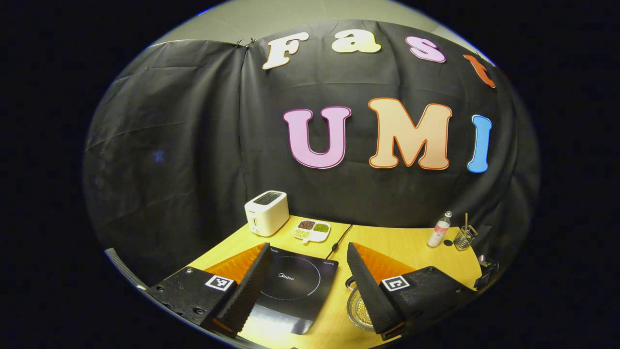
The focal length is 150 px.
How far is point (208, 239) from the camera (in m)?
0.65
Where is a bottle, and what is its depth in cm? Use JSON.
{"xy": [436, 236], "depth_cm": 41.4}
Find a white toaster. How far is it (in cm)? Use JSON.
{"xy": [268, 206], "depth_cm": 59.7}
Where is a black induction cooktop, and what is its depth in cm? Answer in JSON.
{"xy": [300, 274], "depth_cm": 37.2}
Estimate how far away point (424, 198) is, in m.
0.53
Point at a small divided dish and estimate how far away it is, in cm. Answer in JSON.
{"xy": [311, 230], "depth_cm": 64.2}
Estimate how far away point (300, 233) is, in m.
0.62
